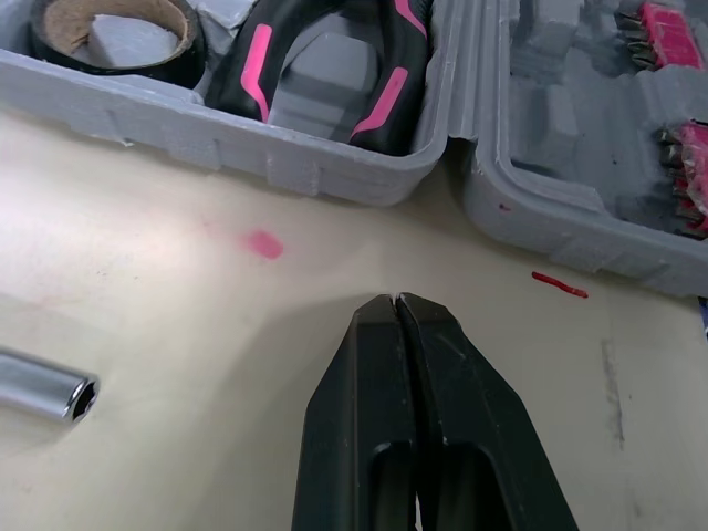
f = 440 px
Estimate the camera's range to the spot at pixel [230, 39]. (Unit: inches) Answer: 4.7
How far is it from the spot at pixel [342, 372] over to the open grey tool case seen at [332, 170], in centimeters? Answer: 4.9
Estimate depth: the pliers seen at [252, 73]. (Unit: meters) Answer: 0.108
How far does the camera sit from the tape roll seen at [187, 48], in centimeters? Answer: 11.0
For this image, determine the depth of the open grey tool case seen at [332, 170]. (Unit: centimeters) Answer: 10.1
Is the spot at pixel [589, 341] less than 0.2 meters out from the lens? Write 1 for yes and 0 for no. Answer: 1
